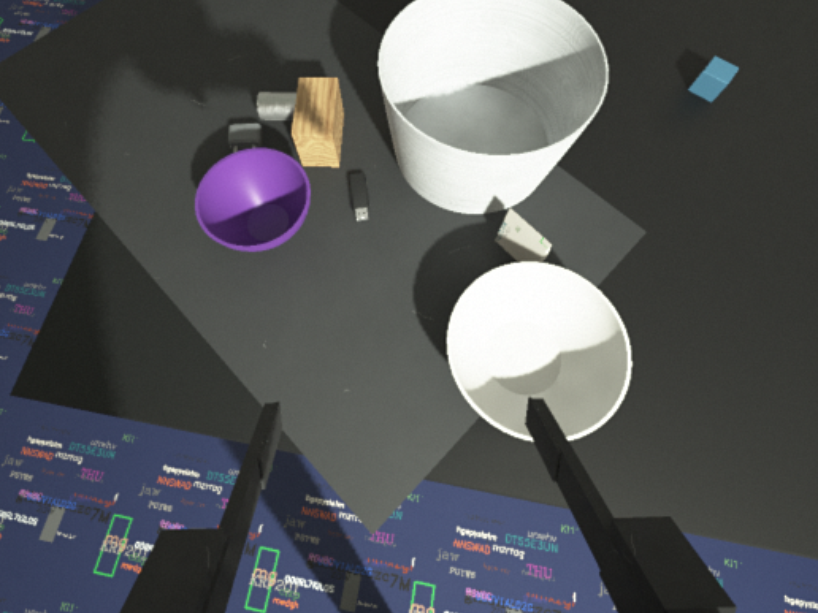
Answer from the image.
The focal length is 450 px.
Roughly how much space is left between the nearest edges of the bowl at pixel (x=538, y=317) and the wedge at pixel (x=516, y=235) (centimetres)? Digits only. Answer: 1.1
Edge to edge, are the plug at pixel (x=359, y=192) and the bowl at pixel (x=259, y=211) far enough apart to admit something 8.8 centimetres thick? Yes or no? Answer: no
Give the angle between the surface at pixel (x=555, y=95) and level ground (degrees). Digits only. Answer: 83
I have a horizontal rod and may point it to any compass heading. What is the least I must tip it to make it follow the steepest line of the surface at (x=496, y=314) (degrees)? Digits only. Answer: 40
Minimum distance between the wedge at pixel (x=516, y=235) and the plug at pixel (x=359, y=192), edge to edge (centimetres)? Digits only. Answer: 13.0
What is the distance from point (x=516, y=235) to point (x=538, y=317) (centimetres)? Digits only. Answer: 7.9
